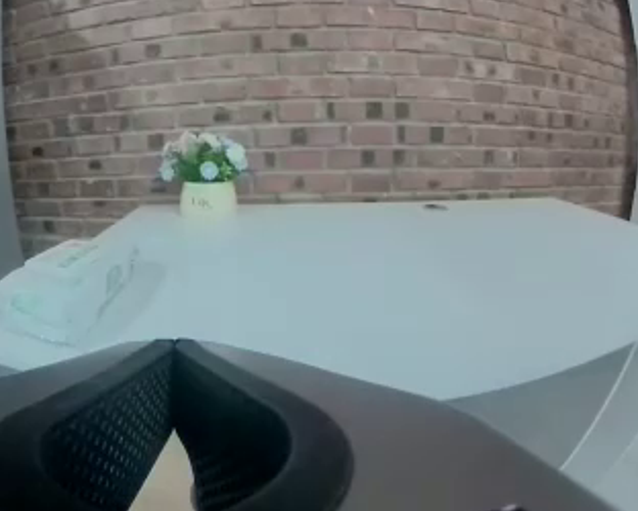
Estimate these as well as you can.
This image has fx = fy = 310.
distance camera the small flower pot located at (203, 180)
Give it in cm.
57.9 cm
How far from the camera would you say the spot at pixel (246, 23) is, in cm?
58.9 cm
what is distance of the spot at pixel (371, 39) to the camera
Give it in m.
0.681 m
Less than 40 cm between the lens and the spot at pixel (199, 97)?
No
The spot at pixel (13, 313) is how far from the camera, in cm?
19.0 cm
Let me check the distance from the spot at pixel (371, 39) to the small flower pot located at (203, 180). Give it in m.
0.540 m
